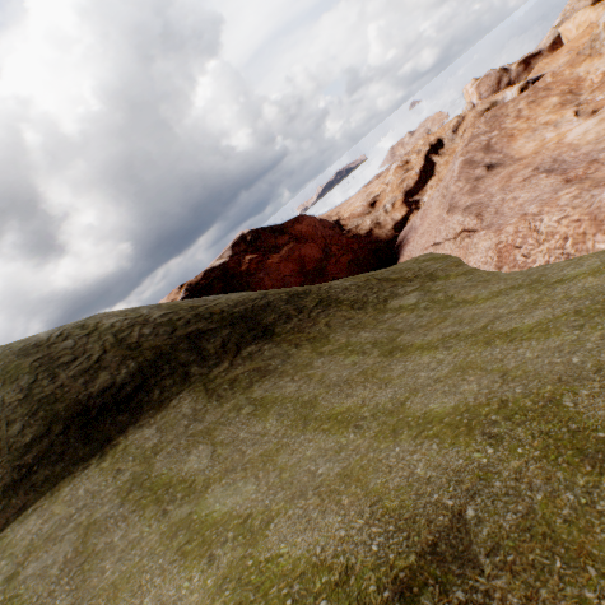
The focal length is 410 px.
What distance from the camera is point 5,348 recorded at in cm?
1771

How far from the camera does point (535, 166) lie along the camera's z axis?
61.1 feet

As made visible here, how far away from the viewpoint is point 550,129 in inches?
954

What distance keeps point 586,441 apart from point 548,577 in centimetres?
171

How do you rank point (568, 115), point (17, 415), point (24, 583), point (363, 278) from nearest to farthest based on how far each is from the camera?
point (24, 583) < point (17, 415) < point (363, 278) < point (568, 115)

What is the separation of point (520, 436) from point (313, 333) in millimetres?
10182

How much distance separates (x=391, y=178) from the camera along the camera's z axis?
51233mm

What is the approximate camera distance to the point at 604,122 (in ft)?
54.9

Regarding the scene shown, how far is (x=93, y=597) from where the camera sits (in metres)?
7.15

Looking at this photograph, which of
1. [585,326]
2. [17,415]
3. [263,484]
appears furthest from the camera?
[17,415]

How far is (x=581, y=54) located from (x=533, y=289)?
34.0m

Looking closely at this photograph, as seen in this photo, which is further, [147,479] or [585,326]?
[147,479]

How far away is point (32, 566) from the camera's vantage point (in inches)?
360

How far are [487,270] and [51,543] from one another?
14801 millimetres

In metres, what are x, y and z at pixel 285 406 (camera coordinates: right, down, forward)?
(-0.37, 2.65, 10.55)

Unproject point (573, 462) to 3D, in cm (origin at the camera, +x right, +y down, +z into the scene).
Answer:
(291, 172, 412)

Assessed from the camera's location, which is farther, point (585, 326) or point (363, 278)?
point (363, 278)

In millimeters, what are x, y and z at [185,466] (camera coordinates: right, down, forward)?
(-2671, 3820, 9928)

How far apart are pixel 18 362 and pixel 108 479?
8.29 metres

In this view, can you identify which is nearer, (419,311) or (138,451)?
(138,451)

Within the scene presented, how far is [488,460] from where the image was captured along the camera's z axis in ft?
15.5

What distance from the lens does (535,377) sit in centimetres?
592

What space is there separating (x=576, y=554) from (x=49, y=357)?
17.7 m
